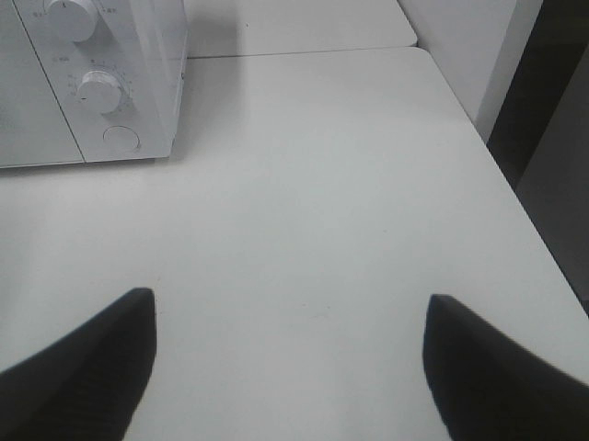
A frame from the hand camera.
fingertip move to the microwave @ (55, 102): 221 millimeters left, 5 millimeters up, 351 millimeters forward.
